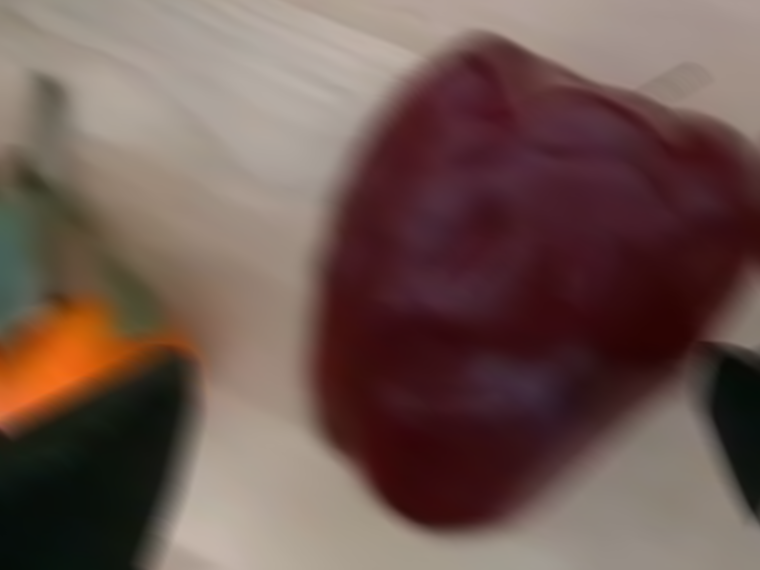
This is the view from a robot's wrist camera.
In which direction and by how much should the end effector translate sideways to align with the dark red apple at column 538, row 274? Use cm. Right: 1.0 centimetres
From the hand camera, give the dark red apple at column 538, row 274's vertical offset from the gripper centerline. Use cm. Up: 2.1 centimetres
